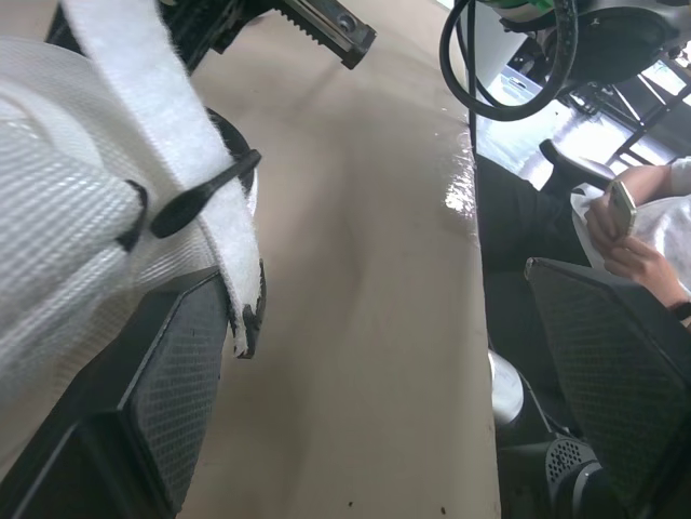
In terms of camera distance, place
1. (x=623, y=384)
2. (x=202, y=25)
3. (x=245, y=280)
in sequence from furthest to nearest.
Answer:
1. (x=202, y=25)
2. (x=245, y=280)
3. (x=623, y=384)

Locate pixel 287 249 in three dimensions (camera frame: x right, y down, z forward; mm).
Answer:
(-23, -3, 158)

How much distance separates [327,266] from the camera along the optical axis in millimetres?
162

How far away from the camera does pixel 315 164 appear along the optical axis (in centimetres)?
20.2

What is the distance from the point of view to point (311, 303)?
14.6 centimetres

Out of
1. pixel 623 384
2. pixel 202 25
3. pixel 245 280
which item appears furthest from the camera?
pixel 202 25

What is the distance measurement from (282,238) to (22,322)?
0.110 meters

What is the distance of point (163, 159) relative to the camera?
7.7 cm

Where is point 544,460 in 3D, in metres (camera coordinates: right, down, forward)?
(0.122, 0.127, 0.264)

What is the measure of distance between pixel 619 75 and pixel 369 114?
0.148m

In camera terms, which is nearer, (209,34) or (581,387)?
(581,387)

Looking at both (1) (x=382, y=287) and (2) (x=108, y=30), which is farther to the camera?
(1) (x=382, y=287)

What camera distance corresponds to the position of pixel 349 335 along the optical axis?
0.475 ft

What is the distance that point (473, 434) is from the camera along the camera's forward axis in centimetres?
14.1

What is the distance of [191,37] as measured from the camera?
5.20 inches

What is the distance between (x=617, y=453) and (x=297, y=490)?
0.238ft

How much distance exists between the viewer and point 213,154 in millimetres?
86

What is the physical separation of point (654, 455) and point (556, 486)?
0.761ft

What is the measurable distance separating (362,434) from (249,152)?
8.4 centimetres

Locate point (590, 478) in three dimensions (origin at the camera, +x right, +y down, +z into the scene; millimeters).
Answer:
(141, 129, 247)

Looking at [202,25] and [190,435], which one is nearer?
[190,435]

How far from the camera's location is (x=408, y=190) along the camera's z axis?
0.226m
